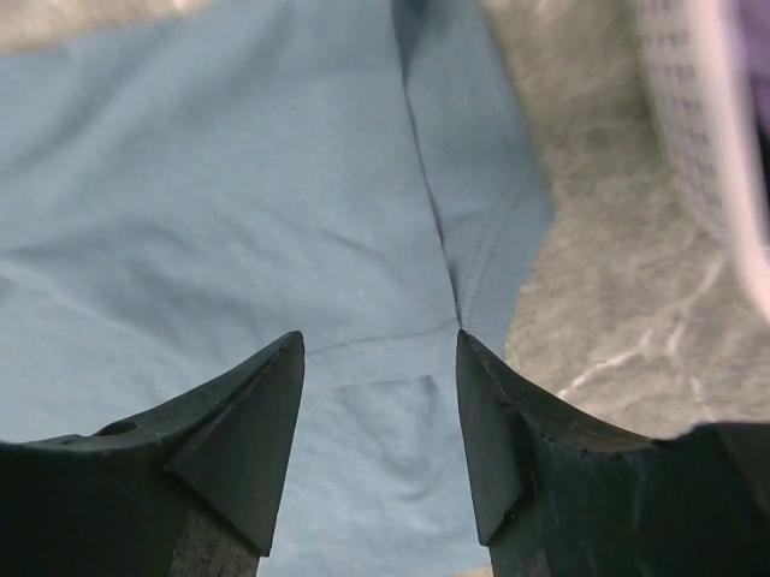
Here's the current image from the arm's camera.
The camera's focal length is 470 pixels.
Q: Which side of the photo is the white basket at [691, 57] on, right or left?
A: Right
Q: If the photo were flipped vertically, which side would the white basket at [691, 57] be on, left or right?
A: Right
